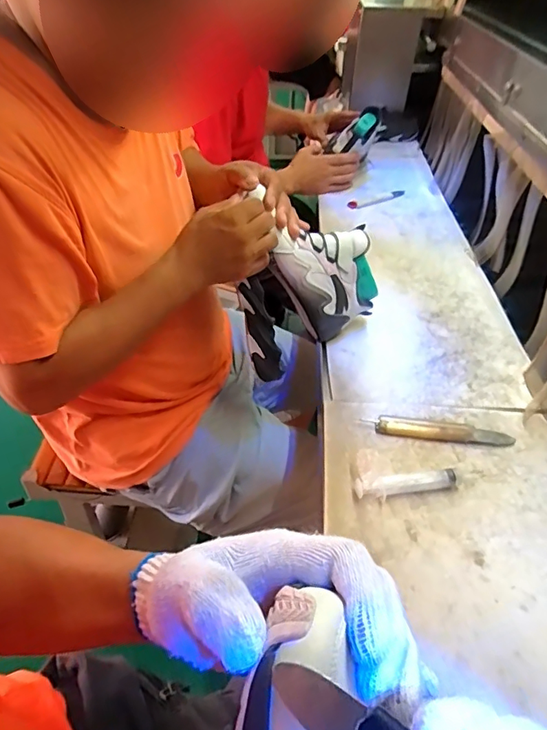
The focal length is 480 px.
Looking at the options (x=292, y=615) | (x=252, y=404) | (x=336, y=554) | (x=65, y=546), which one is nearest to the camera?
(x=292, y=615)

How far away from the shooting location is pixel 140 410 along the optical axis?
723mm

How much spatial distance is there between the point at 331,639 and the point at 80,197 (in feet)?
1.565

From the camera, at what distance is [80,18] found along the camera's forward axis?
1.612 ft

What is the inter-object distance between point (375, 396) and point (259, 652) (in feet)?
1.639

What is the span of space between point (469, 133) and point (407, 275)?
16.68 inches

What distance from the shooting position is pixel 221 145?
1.065m

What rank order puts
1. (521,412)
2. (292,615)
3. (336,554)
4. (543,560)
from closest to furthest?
(292,615)
(336,554)
(543,560)
(521,412)

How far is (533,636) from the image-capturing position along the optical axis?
1.490 ft

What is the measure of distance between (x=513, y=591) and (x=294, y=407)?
2.172ft

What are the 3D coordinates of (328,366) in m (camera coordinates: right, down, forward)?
(0.082, 0.002, 0.730)

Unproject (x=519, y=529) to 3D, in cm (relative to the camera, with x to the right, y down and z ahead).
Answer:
(26.6, 17.8, 53.1)

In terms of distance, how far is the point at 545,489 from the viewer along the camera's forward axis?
22.42 inches

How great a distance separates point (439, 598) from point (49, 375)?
45.9cm

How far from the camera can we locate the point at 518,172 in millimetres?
811

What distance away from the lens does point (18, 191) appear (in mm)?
430

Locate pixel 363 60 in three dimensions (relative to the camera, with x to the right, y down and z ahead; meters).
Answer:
(0.287, -0.974, 1.549)

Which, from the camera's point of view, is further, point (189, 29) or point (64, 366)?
point (189, 29)

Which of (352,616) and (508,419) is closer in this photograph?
(352,616)

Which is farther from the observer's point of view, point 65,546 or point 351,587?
point 65,546

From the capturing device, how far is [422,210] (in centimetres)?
116.6

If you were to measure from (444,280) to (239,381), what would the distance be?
1.393 ft

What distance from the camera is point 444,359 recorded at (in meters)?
0.737
